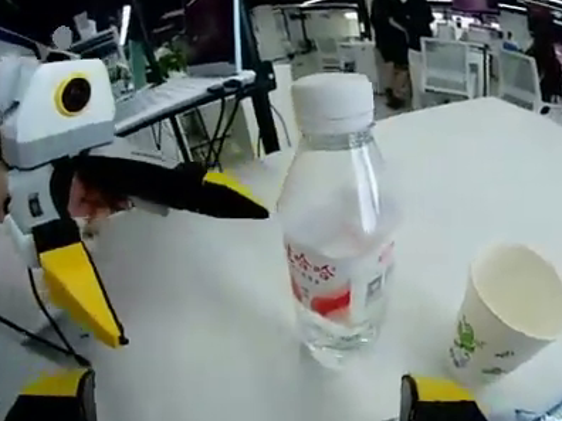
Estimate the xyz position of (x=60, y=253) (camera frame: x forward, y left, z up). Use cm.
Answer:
(9.5, 8.7, -1.5)

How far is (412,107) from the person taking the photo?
301.7cm

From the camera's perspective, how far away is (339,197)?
11.7cm

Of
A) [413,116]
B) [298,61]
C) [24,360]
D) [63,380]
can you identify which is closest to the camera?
[63,380]

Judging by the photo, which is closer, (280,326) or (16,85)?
(16,85)

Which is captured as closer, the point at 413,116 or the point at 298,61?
the point at 413,116

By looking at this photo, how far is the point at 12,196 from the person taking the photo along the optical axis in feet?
0.370

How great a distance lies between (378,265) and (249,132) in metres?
1.832

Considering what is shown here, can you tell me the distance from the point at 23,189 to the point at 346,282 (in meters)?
0.174

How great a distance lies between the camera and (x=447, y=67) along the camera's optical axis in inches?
86.13

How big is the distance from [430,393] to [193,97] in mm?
383

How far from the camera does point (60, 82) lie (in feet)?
0.419

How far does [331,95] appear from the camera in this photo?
0.326 ft

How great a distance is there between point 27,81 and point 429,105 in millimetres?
3014

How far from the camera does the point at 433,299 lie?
0.215m

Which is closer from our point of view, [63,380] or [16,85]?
[63,380]

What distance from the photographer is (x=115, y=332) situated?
0.275 ft

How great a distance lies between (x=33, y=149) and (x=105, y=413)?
19.4 cm

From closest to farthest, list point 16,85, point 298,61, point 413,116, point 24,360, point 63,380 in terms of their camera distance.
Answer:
point 63,380 → point 16,85 → point 24,360 → point 413,116 → point 298,61

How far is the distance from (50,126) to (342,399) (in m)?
0.246

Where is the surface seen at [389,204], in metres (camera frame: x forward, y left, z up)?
(0.124, -0.047, 0.003)

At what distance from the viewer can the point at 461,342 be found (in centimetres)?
14.3

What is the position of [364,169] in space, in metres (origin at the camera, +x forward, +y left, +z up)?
(0.114, -0.033, 0.016)
